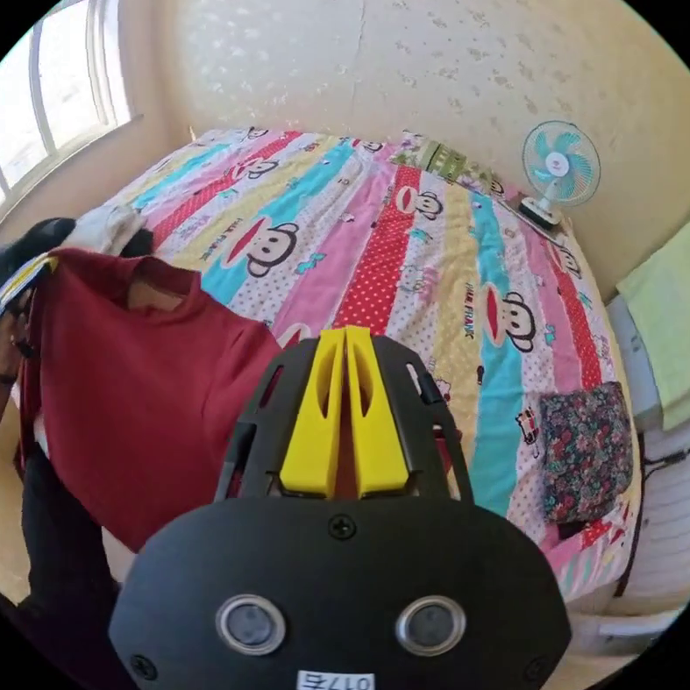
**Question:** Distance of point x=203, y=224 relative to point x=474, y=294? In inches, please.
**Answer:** 30.3 inches

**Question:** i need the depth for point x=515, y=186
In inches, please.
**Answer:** 36.4 inches

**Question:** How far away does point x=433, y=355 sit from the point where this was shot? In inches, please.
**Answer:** 18.6 inches

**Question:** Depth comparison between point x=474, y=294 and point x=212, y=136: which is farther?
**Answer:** point x=212, y=136

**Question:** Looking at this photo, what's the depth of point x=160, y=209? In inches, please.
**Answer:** 24.7 inches

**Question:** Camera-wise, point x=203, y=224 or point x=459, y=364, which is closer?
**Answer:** point x=459, y=364

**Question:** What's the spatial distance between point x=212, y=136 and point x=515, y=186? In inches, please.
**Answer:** 66.8 inches

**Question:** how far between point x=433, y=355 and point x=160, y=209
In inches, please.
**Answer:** 38.1 inches

